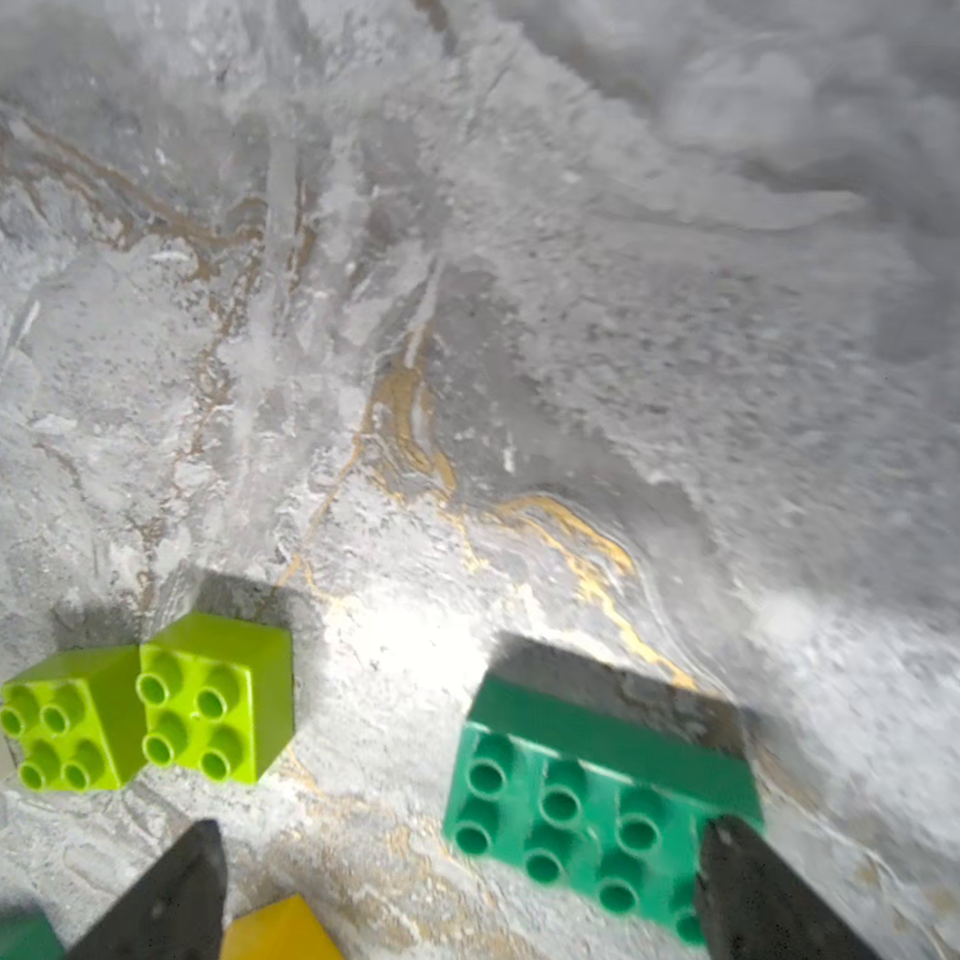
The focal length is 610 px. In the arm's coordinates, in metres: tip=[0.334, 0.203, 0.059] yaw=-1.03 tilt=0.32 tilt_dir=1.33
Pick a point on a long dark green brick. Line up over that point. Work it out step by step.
Long dark green brick: pixel (588, 806)
Spot straight below the gripper: (518, 709)
Gap right in the image ≈ 0.016 m
Gap up in the image ≈ -0.016 m
Image right, in the arm's axes = (cos(yaw), sin(yaw)) = (cos(-1.03), sin(-1.03)) = (0.515, -0.857)
Image up, in the arm's axes = (-sin(yaw), cos(yaw)) = (0.857, 0.515)
Move = gap right * image right + gap up * image up = 0.016 * (0.515, -0.857) + (-0.016) * (0.857, 0.515) = (-0.005, -0.022) m
Goal = tip + move = (0.334, 0.203) + (-0.005, -0.022) = (0.329, 0.181) m
Length of the move = sqrt((-0.005)^2 + (-0.022)^2) = 0.023 m
Lined up to begin with (within 0.02 m)? 0.023 >= 0.02, so no
